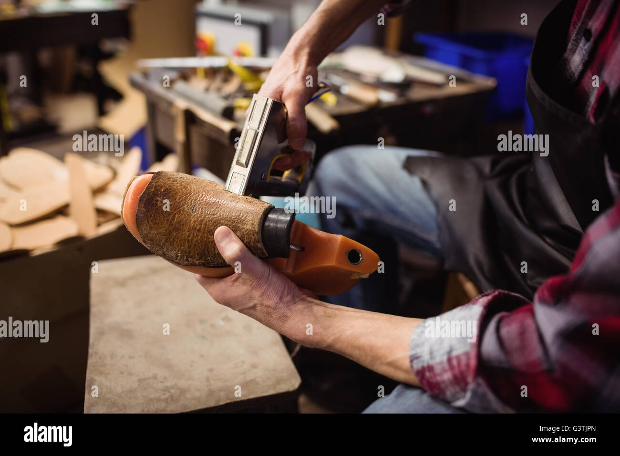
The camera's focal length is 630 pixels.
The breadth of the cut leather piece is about 9.9 centimeters.
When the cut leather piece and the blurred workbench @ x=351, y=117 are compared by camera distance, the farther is the blurred workbench.
